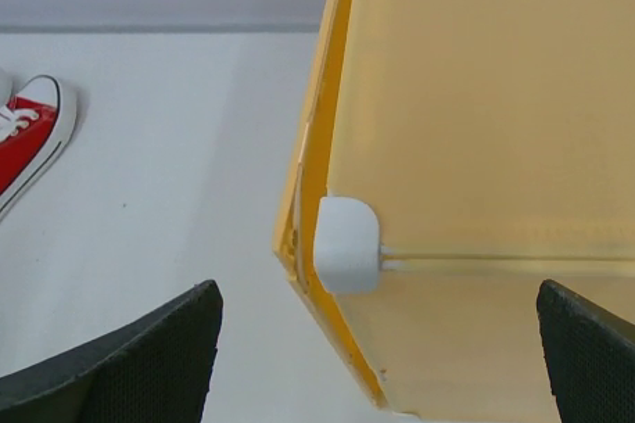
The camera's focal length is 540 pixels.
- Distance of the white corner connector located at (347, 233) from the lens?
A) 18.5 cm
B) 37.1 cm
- A
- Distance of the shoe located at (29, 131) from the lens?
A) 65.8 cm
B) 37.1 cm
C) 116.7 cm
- A
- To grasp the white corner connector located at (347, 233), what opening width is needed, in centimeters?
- 2.2 cm.
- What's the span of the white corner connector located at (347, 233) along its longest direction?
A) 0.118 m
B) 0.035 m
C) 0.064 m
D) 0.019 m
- B
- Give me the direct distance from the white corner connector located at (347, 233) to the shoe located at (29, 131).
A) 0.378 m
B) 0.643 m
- B
